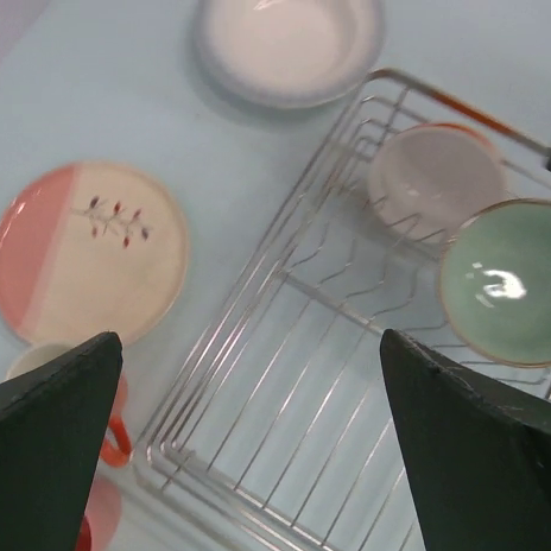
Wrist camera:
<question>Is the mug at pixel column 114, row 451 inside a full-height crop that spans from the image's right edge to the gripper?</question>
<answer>No.</answer>
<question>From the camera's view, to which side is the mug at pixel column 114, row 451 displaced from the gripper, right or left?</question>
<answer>Left.</answer>
